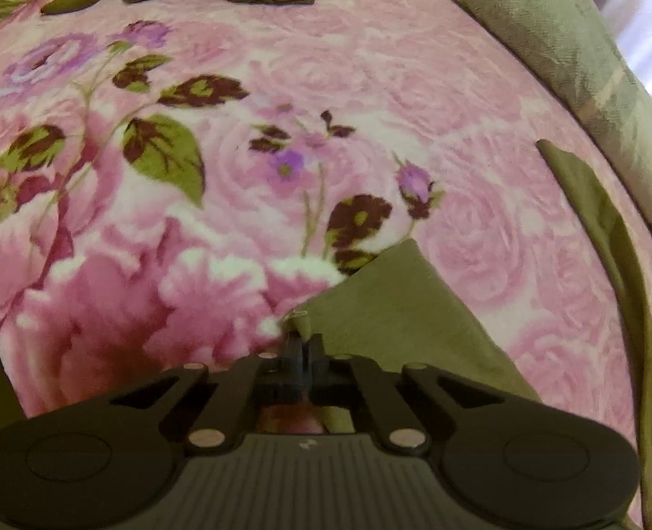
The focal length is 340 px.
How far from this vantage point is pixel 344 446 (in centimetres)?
6.0

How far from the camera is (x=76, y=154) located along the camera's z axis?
0.169 meters

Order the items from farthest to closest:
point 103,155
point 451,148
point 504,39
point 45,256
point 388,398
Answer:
1. point 504,39
2. point 451,148
3. point 103,155
4. point 45,256
5. point 388,398

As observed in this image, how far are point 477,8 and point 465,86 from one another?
1.029ft

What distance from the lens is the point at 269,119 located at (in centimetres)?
22.4

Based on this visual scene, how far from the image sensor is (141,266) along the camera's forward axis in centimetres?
15.9

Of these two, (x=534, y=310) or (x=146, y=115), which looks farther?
(x=534, y=310)

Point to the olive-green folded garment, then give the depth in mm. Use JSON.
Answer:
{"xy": [402, 314], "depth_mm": 183}

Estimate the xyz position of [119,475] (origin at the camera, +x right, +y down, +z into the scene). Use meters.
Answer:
(-0.036, 0.038, 0.044)

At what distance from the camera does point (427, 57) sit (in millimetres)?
338

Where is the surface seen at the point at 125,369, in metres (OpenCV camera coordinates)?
(-0.095, 0.051, 0.139)

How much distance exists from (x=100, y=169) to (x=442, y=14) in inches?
21.44

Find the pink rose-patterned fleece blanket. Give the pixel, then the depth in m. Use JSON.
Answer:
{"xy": [360, 84], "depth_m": 0.272}

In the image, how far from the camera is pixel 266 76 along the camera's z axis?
24.2cm

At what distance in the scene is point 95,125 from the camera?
18.0cm

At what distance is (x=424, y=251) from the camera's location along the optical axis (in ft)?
0.716

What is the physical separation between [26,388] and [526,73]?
2.296 feet

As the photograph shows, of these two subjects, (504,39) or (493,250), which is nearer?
(493,250)

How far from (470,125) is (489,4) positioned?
380mm
